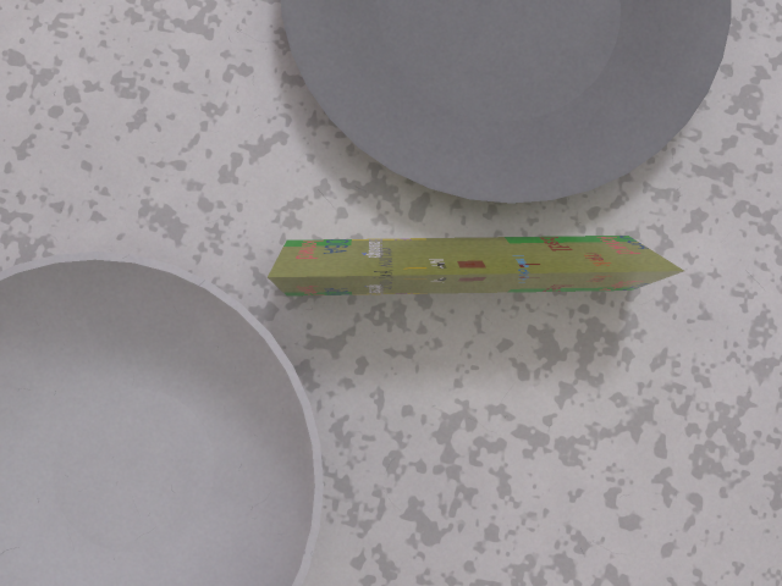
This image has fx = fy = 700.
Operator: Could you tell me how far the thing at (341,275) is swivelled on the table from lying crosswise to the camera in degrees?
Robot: 1
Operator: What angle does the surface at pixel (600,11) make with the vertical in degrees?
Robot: 90
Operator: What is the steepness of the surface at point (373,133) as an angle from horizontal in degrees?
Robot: 27
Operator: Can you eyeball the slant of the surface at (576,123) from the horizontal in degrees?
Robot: 22
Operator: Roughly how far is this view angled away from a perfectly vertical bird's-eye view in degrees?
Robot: 7
